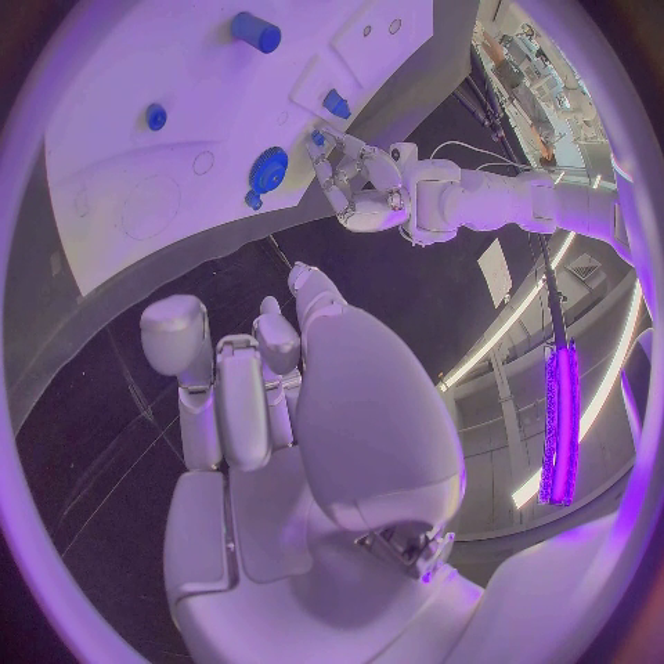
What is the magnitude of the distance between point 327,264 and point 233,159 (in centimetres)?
86.7

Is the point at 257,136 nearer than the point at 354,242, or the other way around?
the point at 257,136

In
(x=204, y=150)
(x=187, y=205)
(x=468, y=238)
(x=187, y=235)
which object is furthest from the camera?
(x=468, y=238)

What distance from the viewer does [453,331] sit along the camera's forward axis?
963mm

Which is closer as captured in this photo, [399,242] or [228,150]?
[228,150]

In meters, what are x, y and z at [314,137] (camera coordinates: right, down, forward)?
(-0.014, -0.216, 0.207)

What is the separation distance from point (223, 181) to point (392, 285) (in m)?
0.95

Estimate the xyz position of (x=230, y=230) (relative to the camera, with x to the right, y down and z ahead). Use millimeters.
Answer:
(-155, -132, 266)

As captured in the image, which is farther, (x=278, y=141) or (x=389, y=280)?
(x=389, y=280)

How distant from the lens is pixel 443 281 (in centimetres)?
92.6

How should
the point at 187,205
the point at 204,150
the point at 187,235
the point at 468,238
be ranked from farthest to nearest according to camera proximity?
1. the point at 468,238
2. the point at 187,235
3. the point at 187,205
4. the point at 204,150

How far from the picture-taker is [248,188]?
0.732 ft

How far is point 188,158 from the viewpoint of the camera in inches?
4.62

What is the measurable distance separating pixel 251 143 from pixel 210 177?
0.06 metres

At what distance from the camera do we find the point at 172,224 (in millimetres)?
157

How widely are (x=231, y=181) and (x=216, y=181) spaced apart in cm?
2.5

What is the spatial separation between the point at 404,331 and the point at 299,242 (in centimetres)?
72.3

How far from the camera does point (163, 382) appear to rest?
50.2 cm

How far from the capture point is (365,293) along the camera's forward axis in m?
1.02

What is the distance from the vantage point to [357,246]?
96.4cm

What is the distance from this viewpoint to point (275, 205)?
0.32 m

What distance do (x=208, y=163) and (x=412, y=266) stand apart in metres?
1.02

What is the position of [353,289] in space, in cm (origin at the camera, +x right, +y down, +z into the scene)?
(15.8, -18.6, 102.9)
